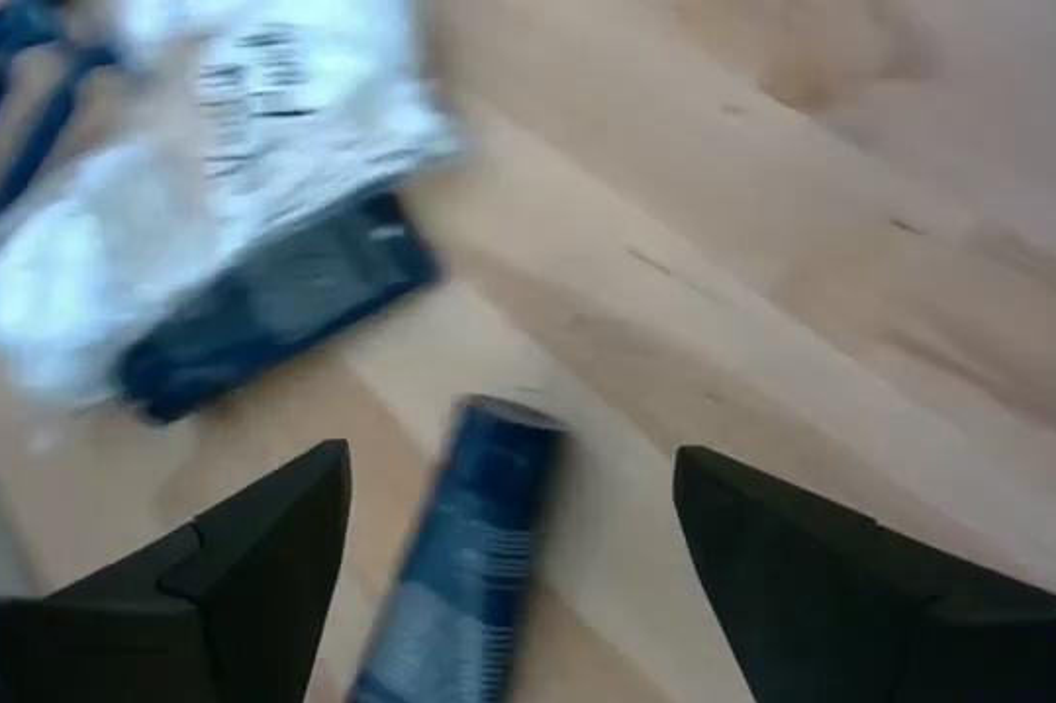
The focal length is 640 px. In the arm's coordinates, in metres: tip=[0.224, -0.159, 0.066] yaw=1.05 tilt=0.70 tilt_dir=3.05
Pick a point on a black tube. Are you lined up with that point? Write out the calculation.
Black tube: at (461, 529)
Where the gripper would land if lowered vertically: (576, 494)
Offset right in the picture ≈ -0.023 m
Offset up in the picture ≈ -0.010 m
Picture right, in the arm's axes = (cos(yaw), sin(yaw)) = (cos(1.05), sin(1.05)) = (0.498, 0.867)
Picture up, in the arm's axes = (-sin(yaw), cos(yaw)) = (-0.867, 0.498)
Move = offset right × picture right + offset up × picture up = -0.023 × (0.498, 0.867) + (-0.010) × (-0.867, 0.498) = (-0.003, -0.025) m
New position = tip + move = (0.224, -0.159) + (-0.003, -0.025) = (0.221, -0.184) m
Distance to move = √((-0.003)² + (-0.025)²) = 0.025 m
Lined up (within 0.02 m)? 0.025 ≥ 0.02, so no
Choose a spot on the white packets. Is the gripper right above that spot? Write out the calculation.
White packets: at (216, 159)
Where the gripper would land if lowered vertically: (576, 494)
Offset right in the picture ≈ -0.107 m
Offset up in the picture ≈ 0.108 m
Picture right, in the arm's axes = (cos(yaw), sin(yaw)) = (cos(1.05), sin(1.05)) = (0.498, 0.867)
Picture up, in the arm's axes = (-sin(yaw), cos(yaw)) = (-0.867, 0.498)
Move = offset right × picture right + offset up × picture up = -0.107 × (0.498, 0.867) + 0.108 × (-0.867, 0.498) = (-0.147, -0.039) m
New position = tip + move = (0.224, -0.159) + (-0.147, -0.039) = (0.077, -0.198) m
Distance to move = √((-0.147)² + (-0.039)²) = 0.152 m
Lined up (within 0.02 m)? 0.152 ≥ 0.02, so no
